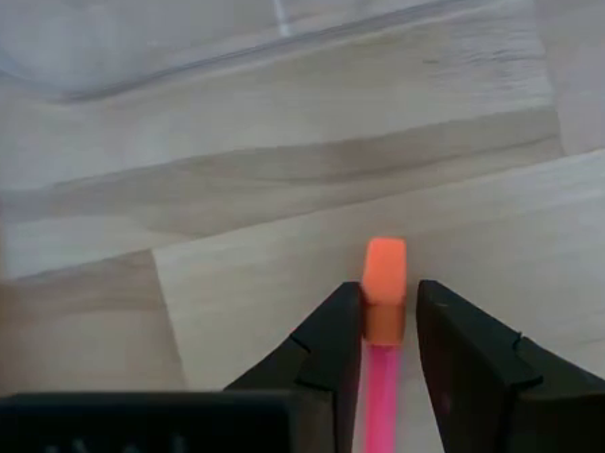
(1) Need the left-right offset of the pink orange-tipped pencil at column 381, row 318 wrt the fingertips.
Solution: 0.2 centimetres to the left.
